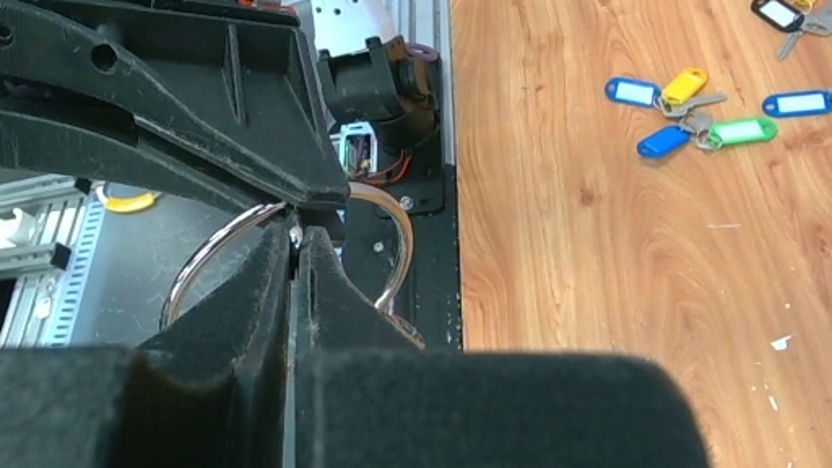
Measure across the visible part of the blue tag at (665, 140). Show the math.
Actual size: about 4.3 cm
Edges: (639, 154), (684, 131)
Apparent size = sqrt((684 - 639)^2 + (154 - 131)^2) = 51 px
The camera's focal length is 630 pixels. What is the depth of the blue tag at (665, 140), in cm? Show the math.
Distance from the camera = focal length * actual size / apparent size = 630 * 4.3 / 51 = 53.1 cm
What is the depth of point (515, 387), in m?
0.032
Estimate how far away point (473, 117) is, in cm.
65.1
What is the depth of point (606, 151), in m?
0.568
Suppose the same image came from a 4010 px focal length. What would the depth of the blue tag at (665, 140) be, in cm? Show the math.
Distance from the camera = focal length * actual size / apparent size = 4010 * 4.3 / 51 = 338.1 cm
